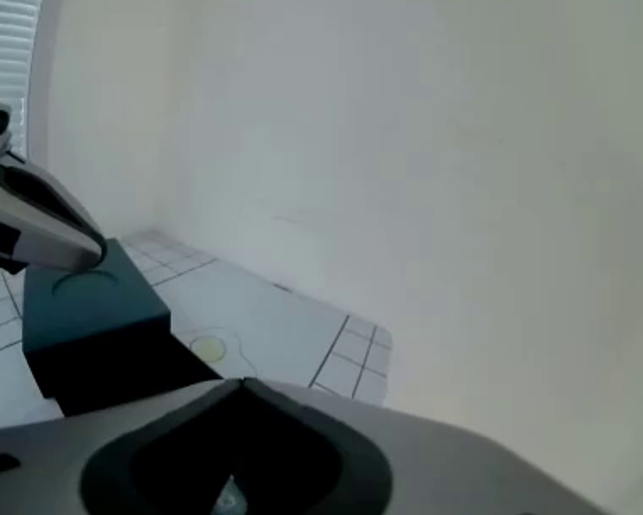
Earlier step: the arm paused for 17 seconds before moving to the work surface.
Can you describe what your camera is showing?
A dark teal box sits on a white surface marked with black grid lines, with another robot arm's white end at the left, a plain pale wall behind and part of my gripper along the bottom.

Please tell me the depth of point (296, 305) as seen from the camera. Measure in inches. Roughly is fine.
17

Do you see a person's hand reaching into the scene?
No, no hand is visible.

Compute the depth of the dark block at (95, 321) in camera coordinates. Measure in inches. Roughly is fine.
7

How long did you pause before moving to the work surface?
I paused for 17 seconds.

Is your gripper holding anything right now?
I can't see anything clearly held in my gripper, though its dark opening is hard to make out.

